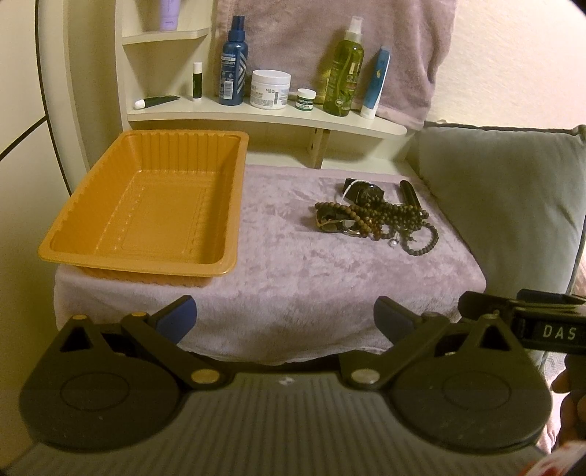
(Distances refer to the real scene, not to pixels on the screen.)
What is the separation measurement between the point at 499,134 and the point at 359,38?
0.297 meters

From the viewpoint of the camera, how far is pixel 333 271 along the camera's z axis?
1.063 feet

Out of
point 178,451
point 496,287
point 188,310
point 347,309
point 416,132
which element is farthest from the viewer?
point 416,132

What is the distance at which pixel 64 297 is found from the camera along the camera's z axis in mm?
261

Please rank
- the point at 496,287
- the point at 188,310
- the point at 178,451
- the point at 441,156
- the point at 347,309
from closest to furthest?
the point at 178,451, the point at 188,310, the point at 347,309, the point at 496,287, the point at 441,156

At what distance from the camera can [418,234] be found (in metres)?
0.398

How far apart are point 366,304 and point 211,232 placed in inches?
8.31

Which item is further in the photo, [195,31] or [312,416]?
[195,31]

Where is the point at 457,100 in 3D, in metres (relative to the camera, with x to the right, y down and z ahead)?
(0.408, -0.328, 0.505)

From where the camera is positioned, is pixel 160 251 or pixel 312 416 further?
pixel 160 251

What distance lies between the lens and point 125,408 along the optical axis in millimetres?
43

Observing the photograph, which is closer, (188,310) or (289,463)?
(289,463)

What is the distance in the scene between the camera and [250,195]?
397 mm

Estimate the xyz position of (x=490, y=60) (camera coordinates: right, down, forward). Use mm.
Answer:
(497, -432, 424)

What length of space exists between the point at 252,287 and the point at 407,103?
46.2cm

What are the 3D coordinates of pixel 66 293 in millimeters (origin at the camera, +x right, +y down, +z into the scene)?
(-286, 74, 259)

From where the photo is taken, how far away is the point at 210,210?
361 mm

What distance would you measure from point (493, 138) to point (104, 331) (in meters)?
0.551

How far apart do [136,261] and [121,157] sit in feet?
0.754

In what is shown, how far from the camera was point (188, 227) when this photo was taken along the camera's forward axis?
33.8 cm

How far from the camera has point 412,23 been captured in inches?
13.36

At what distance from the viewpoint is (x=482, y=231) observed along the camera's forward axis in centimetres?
36.6

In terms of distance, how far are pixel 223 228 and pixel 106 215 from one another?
188 mm
